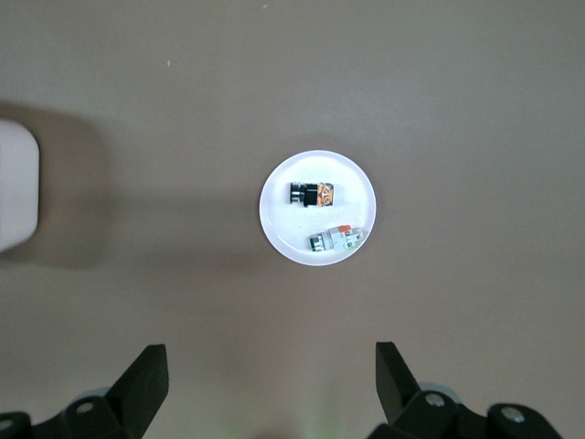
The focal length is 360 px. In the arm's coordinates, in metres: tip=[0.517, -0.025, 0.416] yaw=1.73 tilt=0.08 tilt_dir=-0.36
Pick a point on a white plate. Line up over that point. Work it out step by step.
White plate: pixel (289, 224)
Spot straight below the gripper: (294, 210)
Gap right in the image ≈ -0.010 m
Gap up in the image ≈ -0.023 m
Image right, in the arm's axes = (cos(yaw), sin(yaw)) = (cos(1.73), sin(1.73)) = (-0.159, 0.987)
Image up, in the arm's axes = (-sin(yaw), cos(yaw)) = (-0.987, -0.159)
Move = gap right × image right + gap up × image up = -0.010 × (-0.159, 0.987) + (-0.023) × (-0.987, -0.159) = (0.024, -0.006) m
Goal = tip + move = (0.517, -0.025) + (0.024, -0.006) = (0.541, -0.031) m
Distance to move = √(0.024² + (-0.006)²) = 0.025 m
Lined up before the move (within 0.02 m)? 0.025 ≥ 0.02, so no
